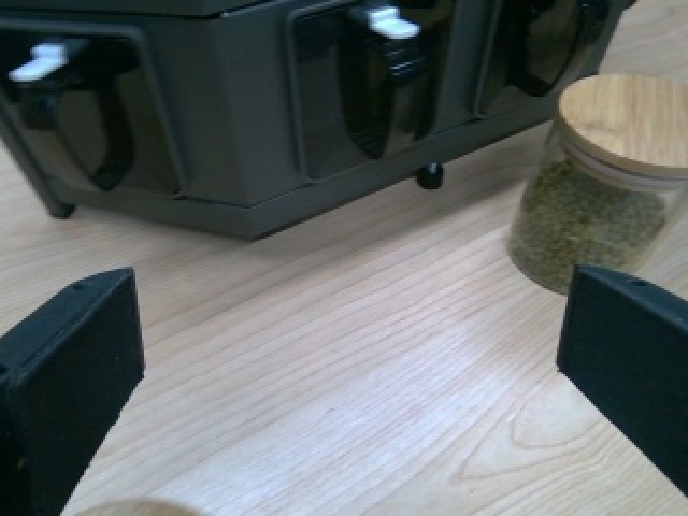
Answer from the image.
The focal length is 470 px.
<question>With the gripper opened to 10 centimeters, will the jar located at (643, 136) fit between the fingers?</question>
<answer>yep</answer>
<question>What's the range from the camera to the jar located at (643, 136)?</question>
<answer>I'd estimate 7 inches.</answer>
